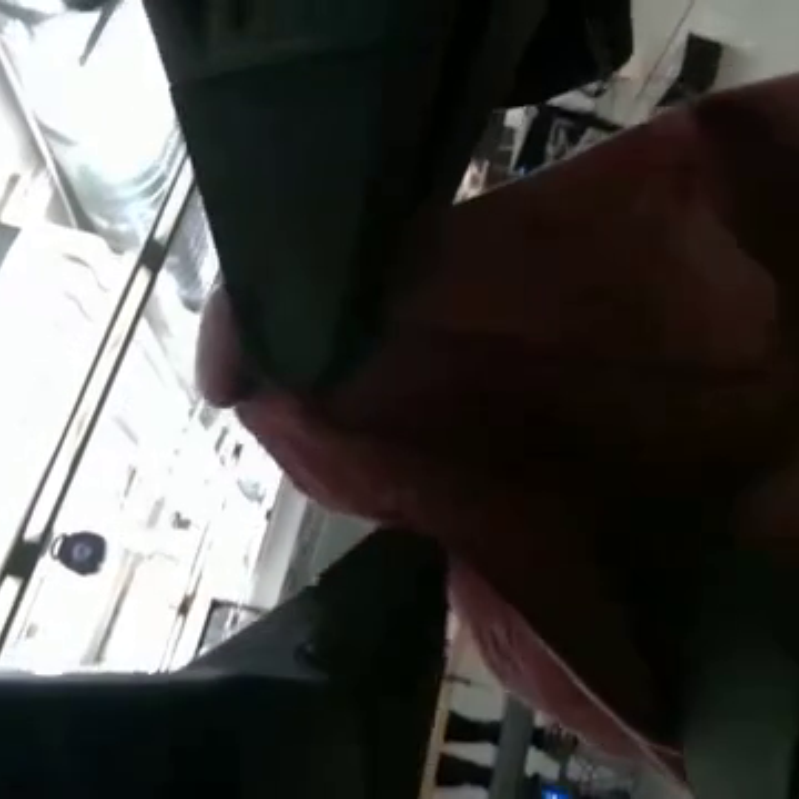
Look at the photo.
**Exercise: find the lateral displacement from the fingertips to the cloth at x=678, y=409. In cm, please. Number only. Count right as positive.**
1.3

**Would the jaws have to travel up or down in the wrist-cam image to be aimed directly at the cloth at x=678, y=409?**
up

